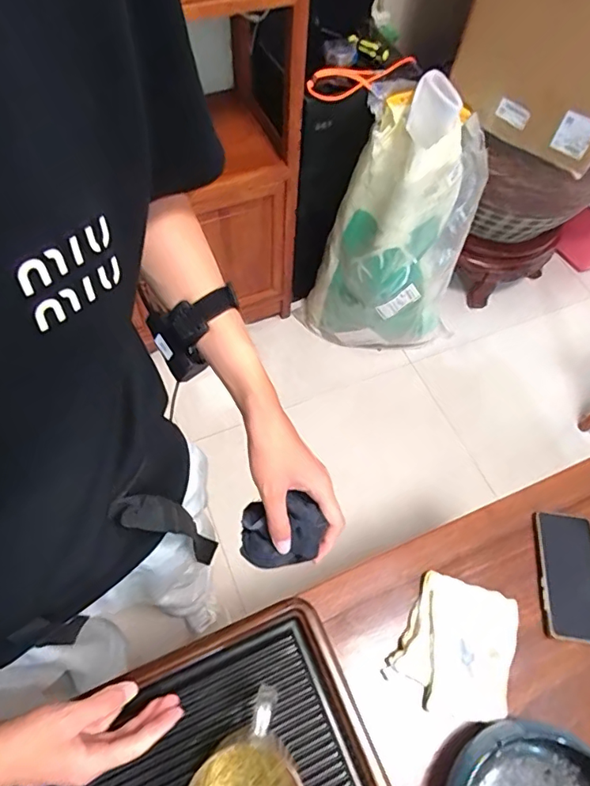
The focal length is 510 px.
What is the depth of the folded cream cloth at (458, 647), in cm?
62.6
